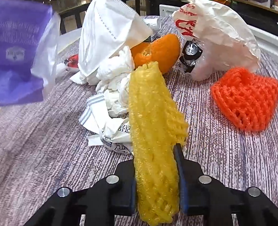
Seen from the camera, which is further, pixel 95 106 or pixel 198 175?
pixel 95 106

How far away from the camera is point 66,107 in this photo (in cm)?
21.4

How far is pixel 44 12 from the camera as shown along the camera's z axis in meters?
0.101

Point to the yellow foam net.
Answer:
(155, 128)

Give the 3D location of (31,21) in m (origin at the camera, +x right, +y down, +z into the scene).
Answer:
(-0.088, -0.070, 0.094)

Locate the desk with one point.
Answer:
(238, 162)

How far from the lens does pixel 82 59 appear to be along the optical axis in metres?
0.213

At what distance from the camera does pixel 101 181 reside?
0.079m

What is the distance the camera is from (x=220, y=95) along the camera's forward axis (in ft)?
0.474

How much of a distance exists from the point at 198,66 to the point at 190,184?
146 millimetres

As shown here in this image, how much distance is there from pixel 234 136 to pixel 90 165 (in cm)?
14.4

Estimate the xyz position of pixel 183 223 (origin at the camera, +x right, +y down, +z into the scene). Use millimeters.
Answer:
(30, 83, 98)

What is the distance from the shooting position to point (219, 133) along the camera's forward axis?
0.149 m

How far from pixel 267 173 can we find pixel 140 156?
0.119 m

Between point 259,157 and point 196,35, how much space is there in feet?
0.509

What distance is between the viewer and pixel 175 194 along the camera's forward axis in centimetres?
8.0

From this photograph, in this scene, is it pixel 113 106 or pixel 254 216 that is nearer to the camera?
pixel 254 216

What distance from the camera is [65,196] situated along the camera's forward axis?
0.066 meters

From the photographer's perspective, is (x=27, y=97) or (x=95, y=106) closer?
(x=27, y=97)
